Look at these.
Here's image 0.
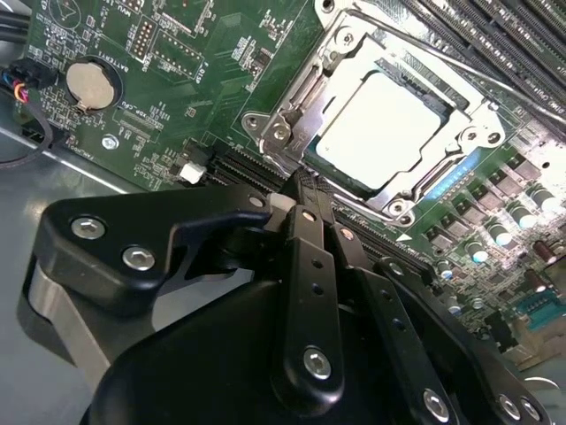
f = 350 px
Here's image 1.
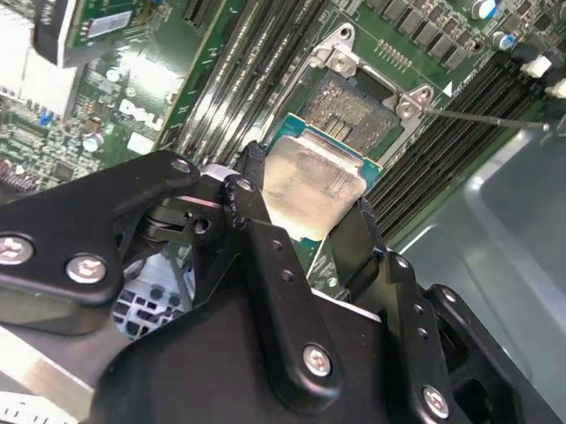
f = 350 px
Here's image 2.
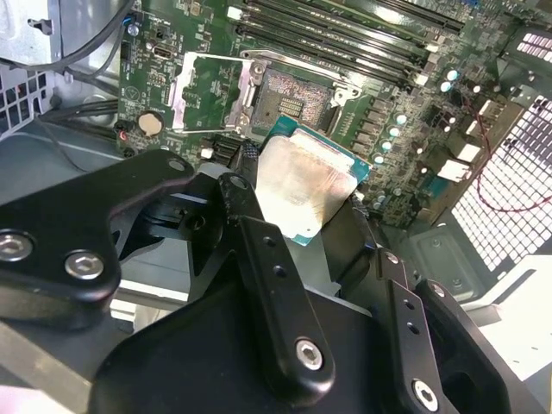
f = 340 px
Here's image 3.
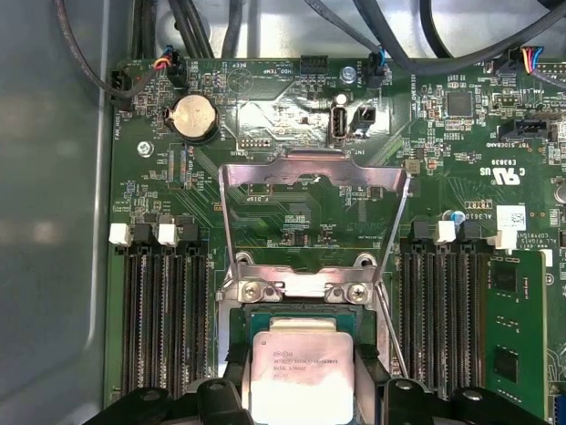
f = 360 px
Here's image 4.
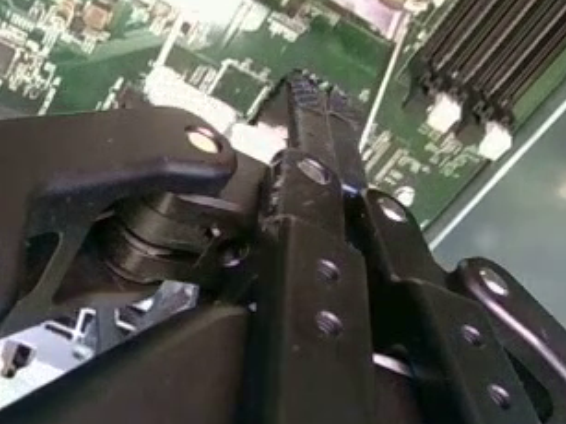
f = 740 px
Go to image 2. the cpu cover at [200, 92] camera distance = 28.8 centimeters
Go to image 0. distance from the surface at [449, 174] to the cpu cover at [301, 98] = 8.2 centimeters
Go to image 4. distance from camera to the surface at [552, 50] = 22.8 centimeters
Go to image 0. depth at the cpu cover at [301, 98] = 14.6 centimeters
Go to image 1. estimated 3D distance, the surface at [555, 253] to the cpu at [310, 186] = 12.1 centimeters
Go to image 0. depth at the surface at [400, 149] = 15.5 centimeters
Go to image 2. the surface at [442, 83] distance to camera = 27.5 centimeters
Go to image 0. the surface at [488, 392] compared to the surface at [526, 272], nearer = The surface at [488, 392]
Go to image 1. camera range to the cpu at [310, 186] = 14.4 centimeters
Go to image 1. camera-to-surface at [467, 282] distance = 19.2 centimeters
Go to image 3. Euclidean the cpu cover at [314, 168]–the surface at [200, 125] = 5.5 centimeters
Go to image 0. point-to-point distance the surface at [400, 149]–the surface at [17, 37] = 17.6 centimeters
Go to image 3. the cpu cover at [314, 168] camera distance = 16.3 centimeters
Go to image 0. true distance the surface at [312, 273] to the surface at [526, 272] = 17.7 centimeters
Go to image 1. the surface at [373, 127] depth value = 20.2 centimeters
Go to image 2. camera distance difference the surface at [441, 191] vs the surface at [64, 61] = 11.1 centimeters
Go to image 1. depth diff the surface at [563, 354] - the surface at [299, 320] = 7.1 centimeters
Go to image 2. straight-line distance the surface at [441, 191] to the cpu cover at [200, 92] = 23.8 centimeters
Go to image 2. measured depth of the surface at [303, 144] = 13.6 centimeters
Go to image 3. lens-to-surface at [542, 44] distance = 18.2 centimeters
